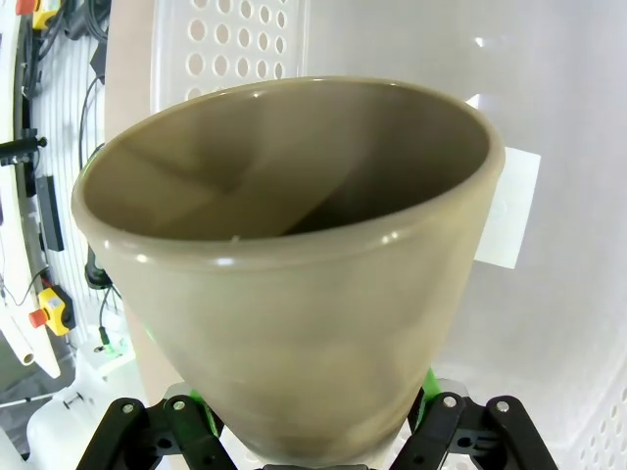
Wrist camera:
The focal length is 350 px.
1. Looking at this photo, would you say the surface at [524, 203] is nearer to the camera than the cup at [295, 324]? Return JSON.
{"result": false}
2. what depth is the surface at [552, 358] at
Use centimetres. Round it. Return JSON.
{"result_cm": 14}
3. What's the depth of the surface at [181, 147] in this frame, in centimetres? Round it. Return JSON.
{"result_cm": 9}
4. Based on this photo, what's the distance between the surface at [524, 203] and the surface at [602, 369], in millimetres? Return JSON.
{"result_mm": 100}
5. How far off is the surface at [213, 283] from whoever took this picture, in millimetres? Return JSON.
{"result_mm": 49}
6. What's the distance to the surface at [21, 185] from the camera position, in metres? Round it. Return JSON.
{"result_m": 0.55}
